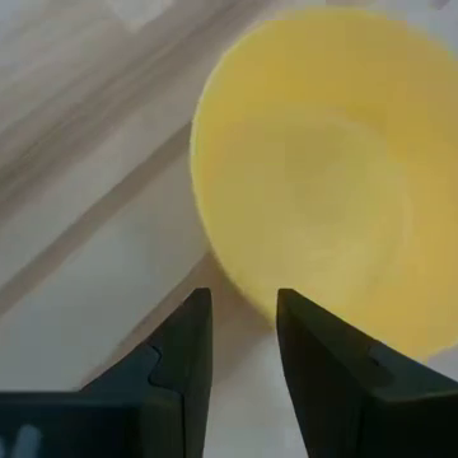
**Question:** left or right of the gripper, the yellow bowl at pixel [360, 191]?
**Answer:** Right.

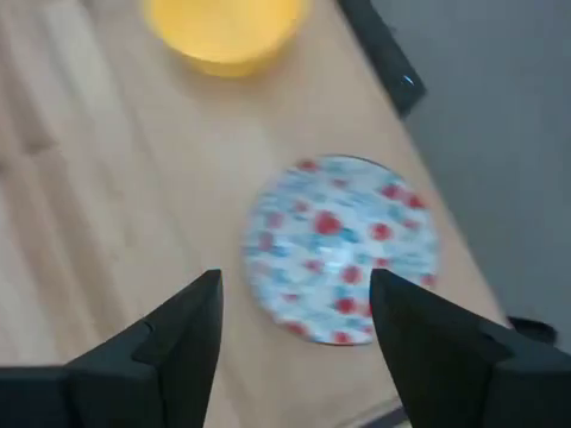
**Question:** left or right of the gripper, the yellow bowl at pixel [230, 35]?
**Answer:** Left.

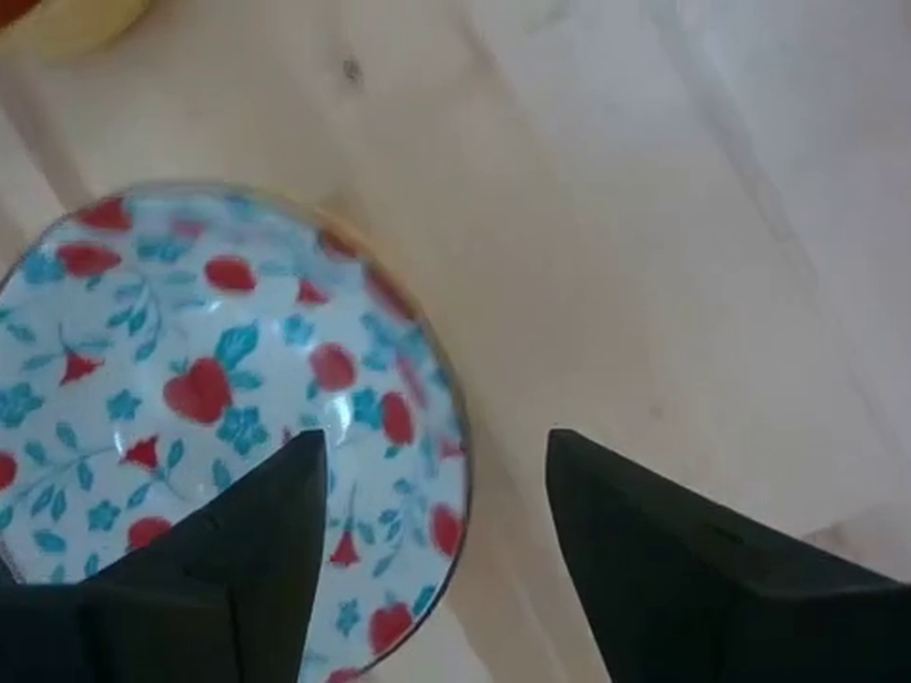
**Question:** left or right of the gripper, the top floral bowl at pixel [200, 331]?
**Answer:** Left.

